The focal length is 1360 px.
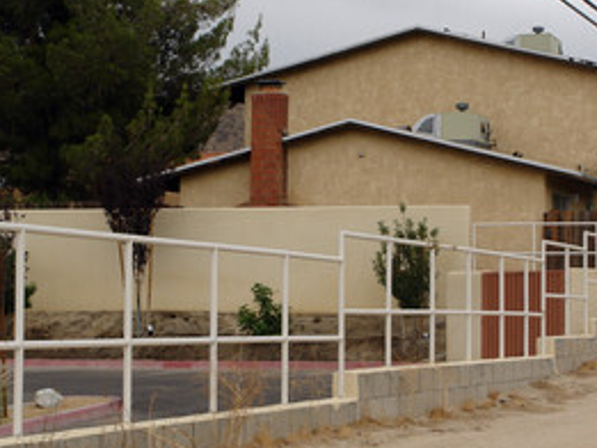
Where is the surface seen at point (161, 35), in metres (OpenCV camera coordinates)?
(-3.88, -5.34, 38.20)

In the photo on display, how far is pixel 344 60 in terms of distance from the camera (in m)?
40.5

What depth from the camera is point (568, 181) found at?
33233 mm

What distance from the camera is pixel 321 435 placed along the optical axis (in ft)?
41.6

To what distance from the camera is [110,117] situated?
3481 centimetres

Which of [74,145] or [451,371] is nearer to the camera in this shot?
[451,371]

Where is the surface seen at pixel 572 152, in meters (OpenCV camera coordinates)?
(7.38, -1.95, 37.10)

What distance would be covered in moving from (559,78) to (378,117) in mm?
5392

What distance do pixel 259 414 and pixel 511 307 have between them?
1011 cm

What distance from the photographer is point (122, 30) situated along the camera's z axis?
34.5 metres

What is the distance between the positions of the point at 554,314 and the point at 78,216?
1274 centimetres

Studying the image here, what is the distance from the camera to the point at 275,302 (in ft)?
74.8

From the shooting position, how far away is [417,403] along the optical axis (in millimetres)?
14879

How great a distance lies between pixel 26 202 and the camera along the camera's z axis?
109 ft

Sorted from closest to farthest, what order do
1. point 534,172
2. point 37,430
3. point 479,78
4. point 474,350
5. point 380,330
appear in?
1. point 37,430
2. point 474,350
3. point 380,330
4. point 534,172
5. point 479,78

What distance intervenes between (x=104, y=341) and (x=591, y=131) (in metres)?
28.9

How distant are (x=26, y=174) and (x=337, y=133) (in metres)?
8.32

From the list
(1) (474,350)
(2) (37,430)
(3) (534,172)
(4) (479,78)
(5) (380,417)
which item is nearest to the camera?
(2) (37,430)

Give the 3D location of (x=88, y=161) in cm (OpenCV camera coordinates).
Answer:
(-504, -150, 3234)

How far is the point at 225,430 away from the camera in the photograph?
1117 cm

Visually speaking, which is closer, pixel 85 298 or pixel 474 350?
pixel 85 298

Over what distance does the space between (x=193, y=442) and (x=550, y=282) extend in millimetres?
12313

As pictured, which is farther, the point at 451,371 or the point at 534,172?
the point at 534,172
